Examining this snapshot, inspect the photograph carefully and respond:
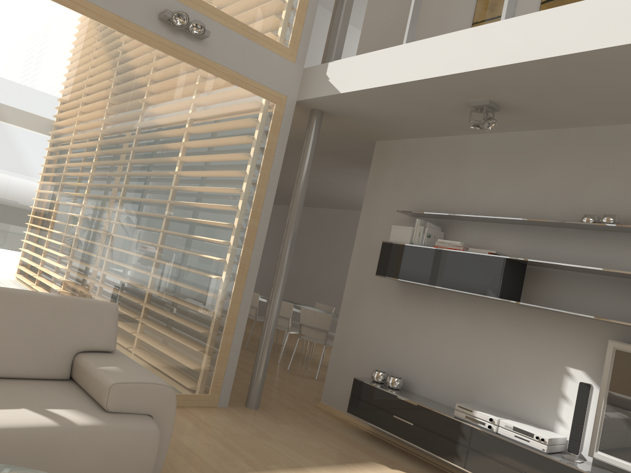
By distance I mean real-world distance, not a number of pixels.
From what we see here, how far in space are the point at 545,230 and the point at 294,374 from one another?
374 centimetres

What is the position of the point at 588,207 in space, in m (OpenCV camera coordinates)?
(1.90, -0.20, 3.80)

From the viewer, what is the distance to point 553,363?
3763mm

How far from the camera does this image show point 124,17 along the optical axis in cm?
380

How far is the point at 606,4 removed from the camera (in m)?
2.85

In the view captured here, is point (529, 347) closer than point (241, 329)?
Yes

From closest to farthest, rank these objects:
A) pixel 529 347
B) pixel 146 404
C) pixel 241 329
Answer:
pixel 146 404, pixel 529 347, pixel 241 329

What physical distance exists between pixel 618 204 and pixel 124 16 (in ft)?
11.8

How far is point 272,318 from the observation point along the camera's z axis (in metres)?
4.77

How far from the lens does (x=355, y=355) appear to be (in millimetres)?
5140

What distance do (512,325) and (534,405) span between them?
1.88 ft

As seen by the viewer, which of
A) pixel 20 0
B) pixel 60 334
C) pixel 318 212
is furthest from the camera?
pixel 318 212

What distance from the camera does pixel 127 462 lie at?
2.44m

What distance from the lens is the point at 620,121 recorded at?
12.1 ft

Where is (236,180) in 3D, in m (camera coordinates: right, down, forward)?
(-0.64, -0.46, 4.49)

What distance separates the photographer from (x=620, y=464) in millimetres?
3251

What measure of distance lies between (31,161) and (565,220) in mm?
3654

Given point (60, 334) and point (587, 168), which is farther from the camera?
point (587, 168)

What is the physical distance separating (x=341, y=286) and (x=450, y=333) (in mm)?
6557

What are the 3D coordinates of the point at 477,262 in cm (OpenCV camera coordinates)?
(120, 19, 402)

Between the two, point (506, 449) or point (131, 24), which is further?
point (131, 24)

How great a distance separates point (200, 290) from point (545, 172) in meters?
2.80

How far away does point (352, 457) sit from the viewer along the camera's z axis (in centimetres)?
399
